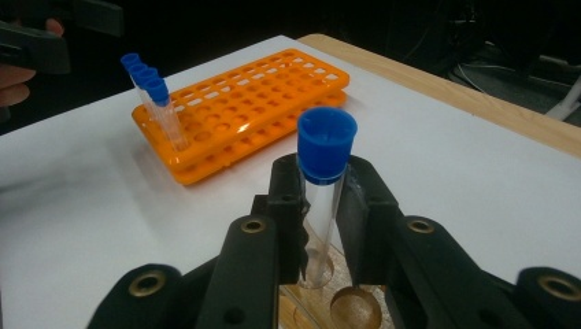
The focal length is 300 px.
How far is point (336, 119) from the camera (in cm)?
7.0
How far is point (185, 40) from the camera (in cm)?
105.6
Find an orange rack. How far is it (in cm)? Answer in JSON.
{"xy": [239, 110], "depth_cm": 33.0}
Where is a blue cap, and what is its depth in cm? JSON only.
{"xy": [328, 125], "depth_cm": 7.1}
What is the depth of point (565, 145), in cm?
35.4
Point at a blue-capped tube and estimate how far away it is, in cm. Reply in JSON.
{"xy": [162, 106], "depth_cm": 25.0}
